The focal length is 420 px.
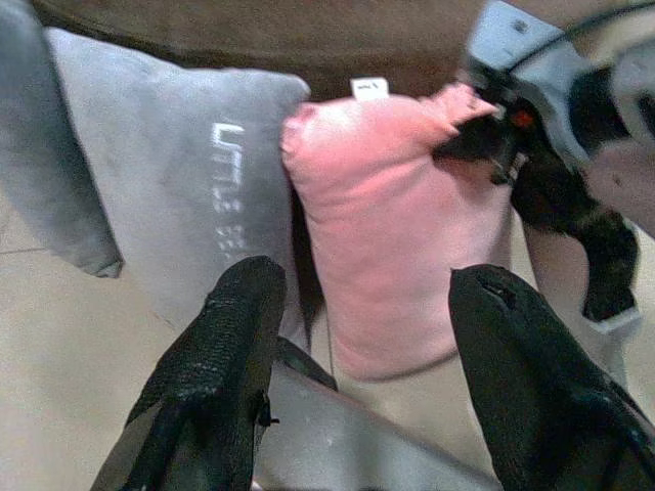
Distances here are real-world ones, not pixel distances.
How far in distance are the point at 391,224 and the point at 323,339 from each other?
0.30 metres

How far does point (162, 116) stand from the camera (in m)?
0.34

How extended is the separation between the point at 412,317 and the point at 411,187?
0.17 m

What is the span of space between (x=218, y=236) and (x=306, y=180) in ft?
0.33

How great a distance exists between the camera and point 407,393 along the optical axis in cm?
59.4

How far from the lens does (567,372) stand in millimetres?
63

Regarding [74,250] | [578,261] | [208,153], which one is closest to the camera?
[208,153]

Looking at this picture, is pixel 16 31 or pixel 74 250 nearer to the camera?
pixel 16 31

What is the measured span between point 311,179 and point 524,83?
0.619ft

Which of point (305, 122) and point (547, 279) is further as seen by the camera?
point (547, 279)

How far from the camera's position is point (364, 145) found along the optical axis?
355 millimetres

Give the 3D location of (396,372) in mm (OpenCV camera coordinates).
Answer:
(89, 176, 575)

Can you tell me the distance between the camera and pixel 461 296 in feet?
0.32

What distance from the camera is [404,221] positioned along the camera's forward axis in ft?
1.29

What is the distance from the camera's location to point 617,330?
43.6 cm

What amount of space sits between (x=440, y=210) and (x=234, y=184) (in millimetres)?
188

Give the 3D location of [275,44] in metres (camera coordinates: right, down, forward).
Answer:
(-0.052, -0.186, 0.384)

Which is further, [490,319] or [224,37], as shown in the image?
[224,37]

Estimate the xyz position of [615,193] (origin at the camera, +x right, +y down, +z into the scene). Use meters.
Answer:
(0.201, -0.037, 0.295)

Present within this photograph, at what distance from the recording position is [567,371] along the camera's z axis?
0.06 m

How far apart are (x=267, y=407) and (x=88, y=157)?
423 millimetres

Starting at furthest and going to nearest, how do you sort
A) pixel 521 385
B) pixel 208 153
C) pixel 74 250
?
pixel 74 250 > pixel 208 153 > pixel 521 385

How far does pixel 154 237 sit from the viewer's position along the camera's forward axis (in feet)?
1.38
